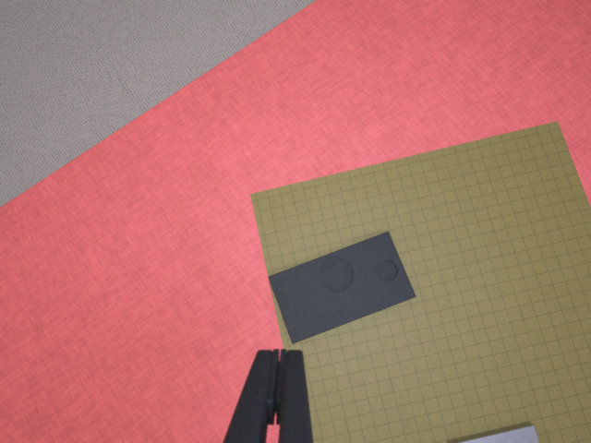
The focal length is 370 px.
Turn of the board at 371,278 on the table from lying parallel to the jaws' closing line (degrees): 20
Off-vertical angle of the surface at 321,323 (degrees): 90
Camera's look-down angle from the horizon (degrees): 80
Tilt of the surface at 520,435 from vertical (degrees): 90
